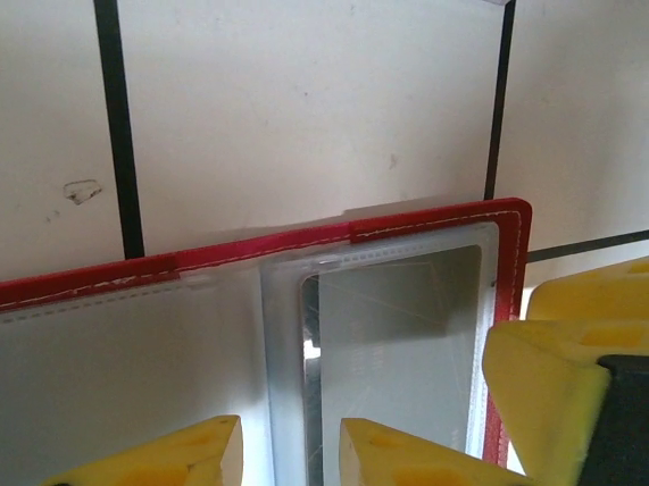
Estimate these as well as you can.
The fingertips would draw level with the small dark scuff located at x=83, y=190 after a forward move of 1.3 cm.
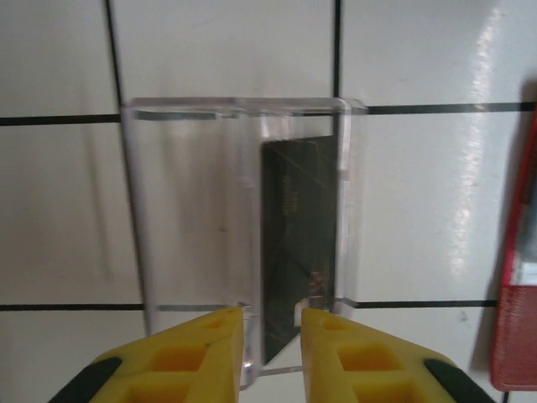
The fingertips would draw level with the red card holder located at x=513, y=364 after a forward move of 5.2 cm.
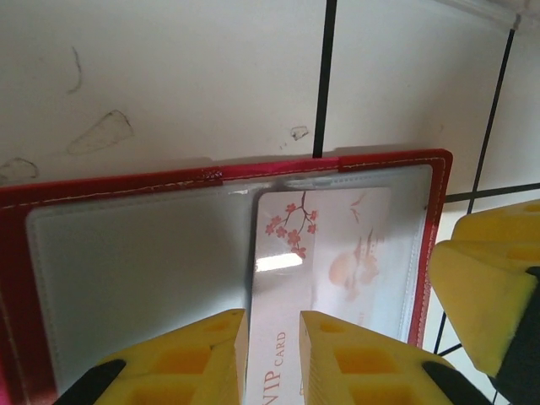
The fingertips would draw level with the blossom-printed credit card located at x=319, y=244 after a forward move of 3.2 cm.
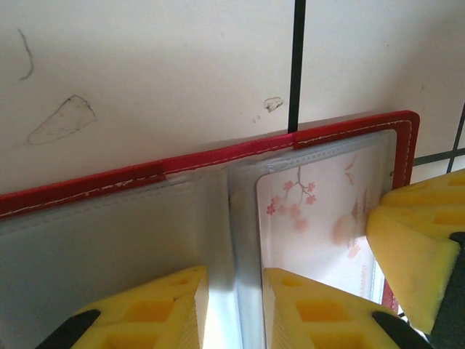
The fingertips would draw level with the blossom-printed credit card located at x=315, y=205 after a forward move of 1.5 cm.
